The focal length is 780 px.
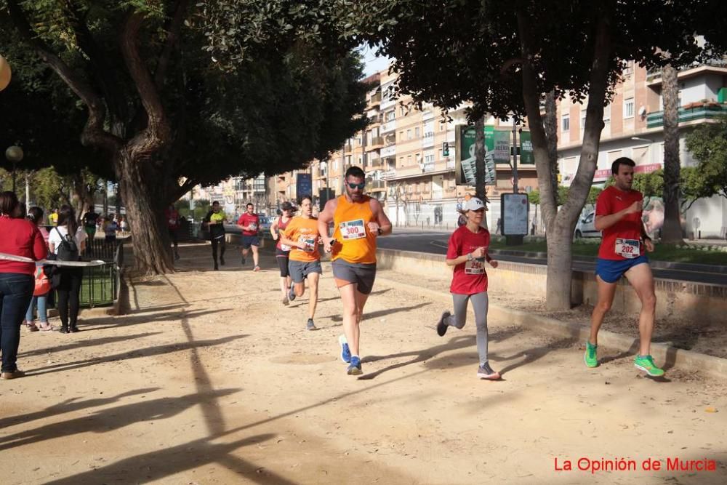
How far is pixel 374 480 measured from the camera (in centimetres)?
445

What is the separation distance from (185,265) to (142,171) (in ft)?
17.8

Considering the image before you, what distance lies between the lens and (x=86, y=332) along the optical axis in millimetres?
10516

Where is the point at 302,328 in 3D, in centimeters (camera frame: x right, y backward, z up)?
(-83, -1065, -117)

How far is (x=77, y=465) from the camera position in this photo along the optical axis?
15.8 ft

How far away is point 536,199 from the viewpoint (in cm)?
5606

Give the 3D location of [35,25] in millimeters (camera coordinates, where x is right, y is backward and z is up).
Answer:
(-6481, -15461, 4287)

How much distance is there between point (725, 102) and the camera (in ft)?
153

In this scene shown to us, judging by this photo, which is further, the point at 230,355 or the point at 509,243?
the point at 509,243

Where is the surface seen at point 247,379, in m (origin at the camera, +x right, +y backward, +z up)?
(-1.10, -7.42, -1.30)

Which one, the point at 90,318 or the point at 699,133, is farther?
the point at 699,133

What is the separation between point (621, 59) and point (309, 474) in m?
10.4

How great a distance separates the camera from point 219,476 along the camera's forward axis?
180 inches

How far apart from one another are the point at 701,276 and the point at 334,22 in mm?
11280

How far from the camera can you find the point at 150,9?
14.4 m

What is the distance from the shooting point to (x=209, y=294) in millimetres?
15062

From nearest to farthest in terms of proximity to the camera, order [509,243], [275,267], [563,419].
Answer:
1. [563,419]
2. [275,267]
3. [509,243]

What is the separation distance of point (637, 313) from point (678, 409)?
416cm

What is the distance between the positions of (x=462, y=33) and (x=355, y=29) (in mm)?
2249

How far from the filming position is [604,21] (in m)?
10.1

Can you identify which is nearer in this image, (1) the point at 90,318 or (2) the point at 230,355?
(2) the point at 230,355

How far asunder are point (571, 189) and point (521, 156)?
42.4 m

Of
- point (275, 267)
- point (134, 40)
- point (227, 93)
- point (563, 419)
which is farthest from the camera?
point (227, 93)
